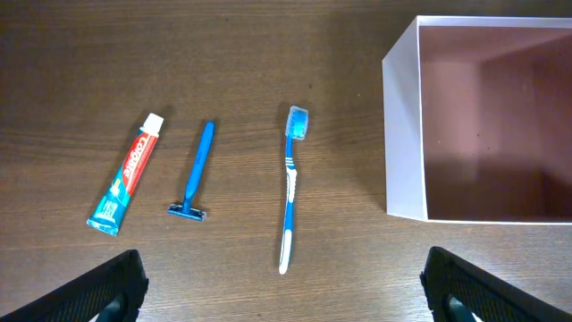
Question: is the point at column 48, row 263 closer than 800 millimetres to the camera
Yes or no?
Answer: Yes.

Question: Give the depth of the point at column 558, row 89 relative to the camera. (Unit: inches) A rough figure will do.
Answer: 13 inches.

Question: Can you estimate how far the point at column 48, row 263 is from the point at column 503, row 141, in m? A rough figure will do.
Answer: 0.55 metres.

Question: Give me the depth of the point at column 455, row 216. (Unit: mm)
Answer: 337 millimetres.

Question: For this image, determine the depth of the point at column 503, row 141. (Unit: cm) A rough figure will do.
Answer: 35 centimetres.

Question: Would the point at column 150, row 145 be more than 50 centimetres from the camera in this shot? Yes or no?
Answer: No.

